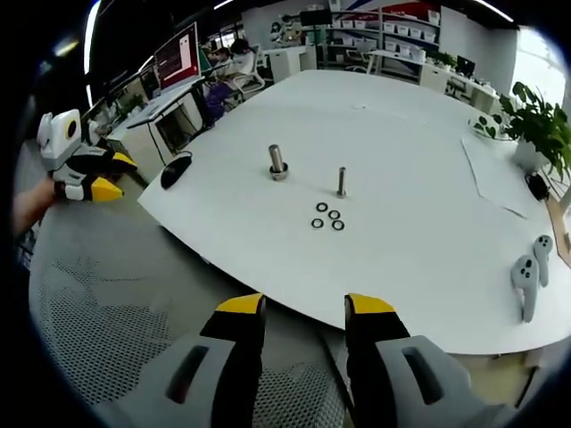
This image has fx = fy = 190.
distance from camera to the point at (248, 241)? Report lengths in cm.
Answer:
28.5
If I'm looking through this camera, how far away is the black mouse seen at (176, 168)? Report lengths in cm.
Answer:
42.1
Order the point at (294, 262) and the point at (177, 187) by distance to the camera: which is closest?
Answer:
point at (294, 262)
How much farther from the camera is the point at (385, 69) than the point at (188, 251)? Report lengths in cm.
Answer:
290.8
